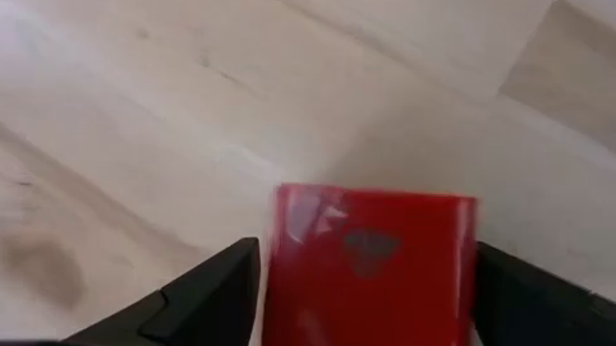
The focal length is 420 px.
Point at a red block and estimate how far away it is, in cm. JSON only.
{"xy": [366, 331], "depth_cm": 8.7}
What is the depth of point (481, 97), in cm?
11.4
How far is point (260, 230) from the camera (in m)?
0.120
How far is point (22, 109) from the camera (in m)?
0.137
